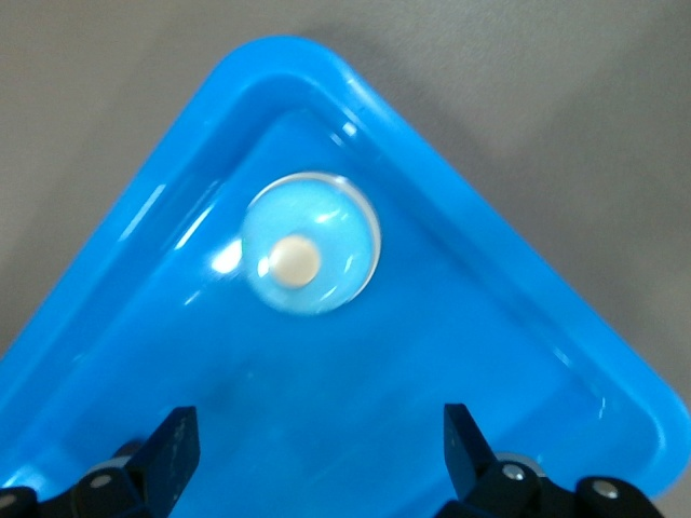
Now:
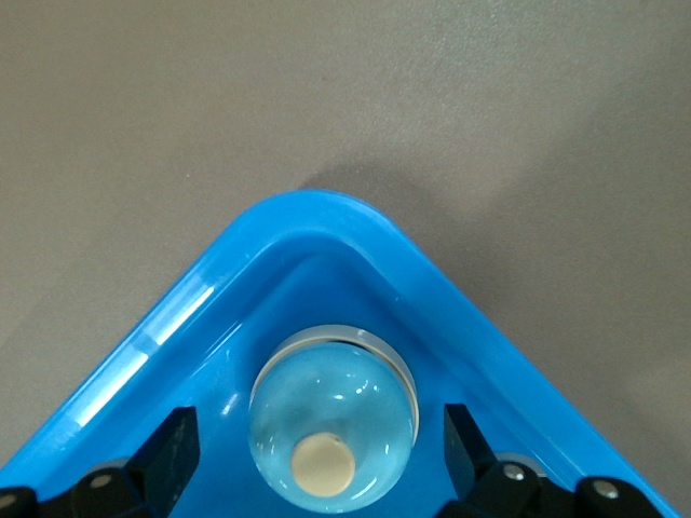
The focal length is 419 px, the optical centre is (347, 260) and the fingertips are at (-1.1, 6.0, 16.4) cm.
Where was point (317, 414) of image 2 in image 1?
[292, 227]
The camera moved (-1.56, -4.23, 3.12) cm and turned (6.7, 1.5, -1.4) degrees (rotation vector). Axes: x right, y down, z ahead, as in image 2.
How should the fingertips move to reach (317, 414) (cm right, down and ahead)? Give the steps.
Match in image 1: (292, 227)
Lens distortion: small
Without the rotation = (292, 227) rotated by (-6.7, -1.5, 1.4) degrees = (281, 275)
Parallax in y = 275 - 414 = -139 px
Pixels from centre = 275 - 260 = 15 px
Depth = (focal length * move down - pixels from centre * move ahead) / parallax = (419 * (-4.23) - 15 * 3.12) / (-139) = (-1772.37 - 46.8) / (-139) = -1819.17 / (-139) = 13.1 cm
Right of the camera = (x - centre x) * depth / focal length = (317 - 347) * 13.1 / 419 = -0.9 cm
Down from the camera = (y - centre y) * depth / focal length = (414 - 260) * 13.1 / 419 = 4.8 cm
From the fingertips = (right, down, depth) - fingertips = (-0.9, 4.8, 13.1) - (-1.1, 6.0, 16.4) = (0.2, -1.2, -3.3) cm
Would closing now pinch that exact spot? maybe
